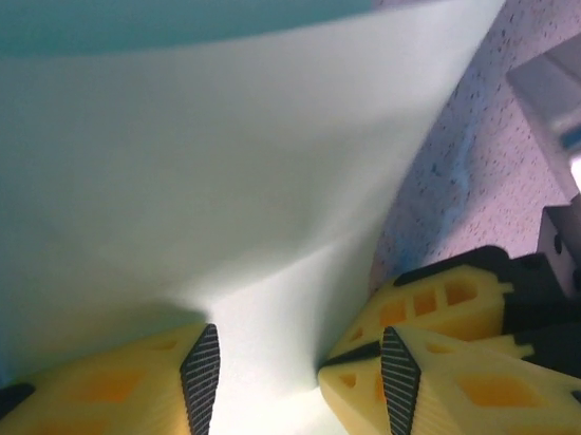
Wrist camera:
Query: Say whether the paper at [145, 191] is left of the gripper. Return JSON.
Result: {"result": true}
